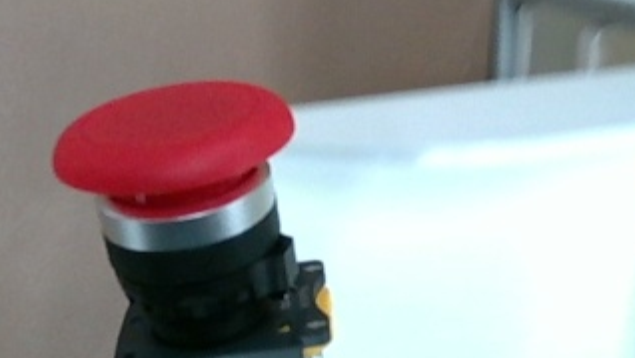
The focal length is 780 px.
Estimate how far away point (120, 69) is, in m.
0.37
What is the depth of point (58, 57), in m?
0.36
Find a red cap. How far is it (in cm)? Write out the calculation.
Position in the image: (176, 149)
Opposite edges: (55, 174), (292, 126)
Apparent size = √((292 − 55)² + (174 − 126)²) = 242 px
Physical size ≈ 3.8 cm
Distance = focal length × physical size / apparent size = 780 × 3.8 / 242 = 12.2 cm
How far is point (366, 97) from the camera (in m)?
0.40
